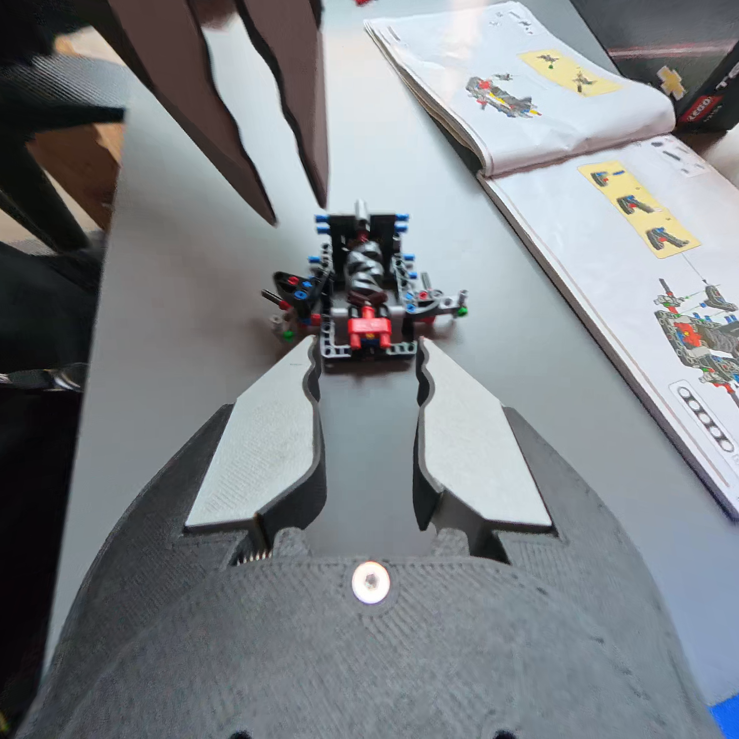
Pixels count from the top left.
How much farther from the camera is the spot at (213, 339) than the spot at (304, 54), in m?
=> 0.064 m
Based on this photo, what's the distance between the spot at (589, 337) and the spot at (44, 485), in m?
=> 0.356 m
What's the distance from my viewpoint to the spot at (44, 485), in m?
=> 0.192 m
